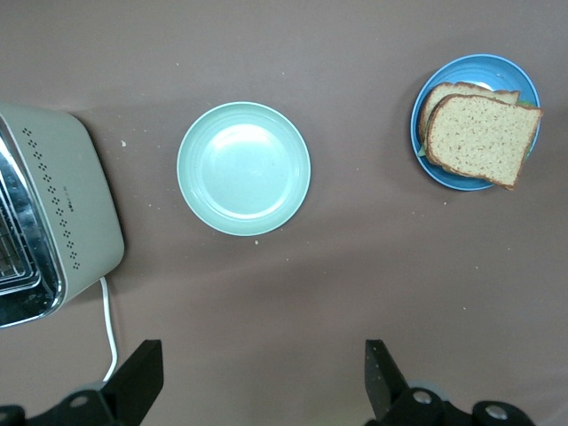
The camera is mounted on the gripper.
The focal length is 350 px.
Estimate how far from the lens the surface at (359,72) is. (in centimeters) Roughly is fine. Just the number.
52

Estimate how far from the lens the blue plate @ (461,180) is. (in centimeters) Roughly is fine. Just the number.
54

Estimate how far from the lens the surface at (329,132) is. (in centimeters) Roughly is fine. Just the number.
53

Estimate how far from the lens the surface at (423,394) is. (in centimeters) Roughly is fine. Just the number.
10

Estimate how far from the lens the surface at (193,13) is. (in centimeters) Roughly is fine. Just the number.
49

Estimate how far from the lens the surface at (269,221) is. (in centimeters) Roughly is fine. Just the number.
54

